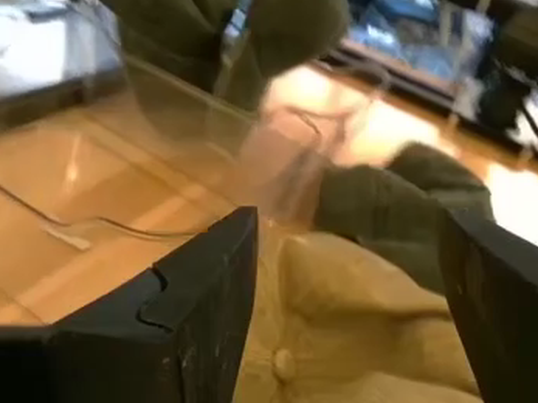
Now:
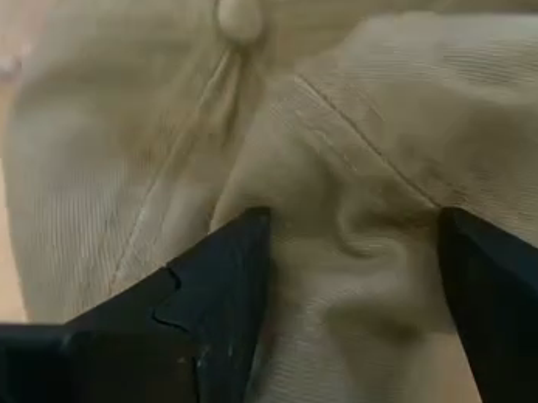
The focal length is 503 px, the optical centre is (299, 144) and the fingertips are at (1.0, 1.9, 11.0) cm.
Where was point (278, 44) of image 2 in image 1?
[295, 378]
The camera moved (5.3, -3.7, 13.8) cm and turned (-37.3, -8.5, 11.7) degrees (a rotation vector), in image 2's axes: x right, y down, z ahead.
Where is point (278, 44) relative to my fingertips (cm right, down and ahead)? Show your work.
Same point in image 1: (295, 378)
Lens distortion: small
Without the rotation = (295, 378) rotated by (37.3, 8.5, -11.7) degrees = (382, 25)
Disparity in x = 382 - 278 = 104 px
Pixels from centre = 382 - 299 = 83 px
Depth = (focal length × move right - pixels from centre × move ahead) / disparity = (503 × 5.3 - 83 × 13.8) / 104 = (2665.9 - 1145.4) / 104 = 1520.5 / 104 = 14.6 cm
Right of the camera = (x - centre x) × depth / focal length = (278 - 299) × 14.6 / 503 = -0.6 cm
Down from the camera = (y - centre y) × depth / focal length = (44 - 144) × 14.6 / 503 = -2.9 cm
Offset = (right, down, depth) - fingertips = (-0.6, -2.9, 14.6) - (1.0, 1.9, 11.0) = (-1.6, -4.8, 3.6) cm
Between the fingers? no
